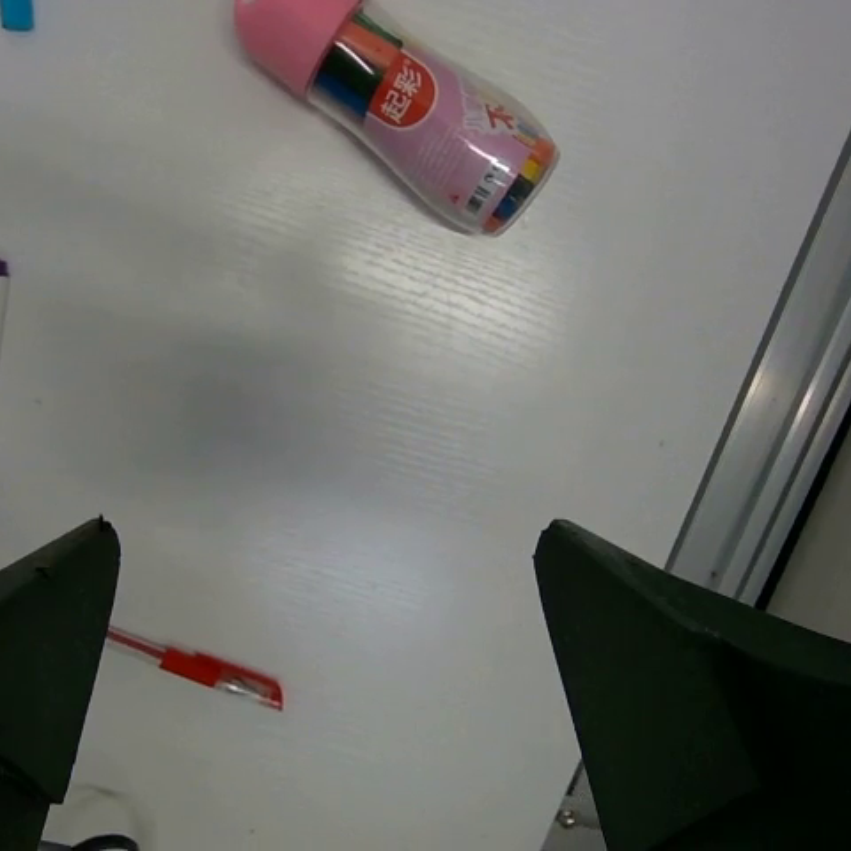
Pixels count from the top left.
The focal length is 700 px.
Query: Looking down the gripper's axis, how far ahead of the tips is the red pen at pixel (204, 669) (inches)? No need to be exact. Answer in a sentence.
Result: The red pen at pixel (204, 669) lies ahead of the gripper tips, along the gripper axis, by 2 inches.
Query: Tell me if the tool tip is pointed at the pink tube at pixel (406, 107) with no more than 2 inches of miss. Return a boolean.
Result: true
Query: So is the red pen at pixel (204, 669) left of the fingers, or right of them? Answer in a sentence.
Result: To bring the tool in line with the red pen at pixel (204, 669), nudge it left.
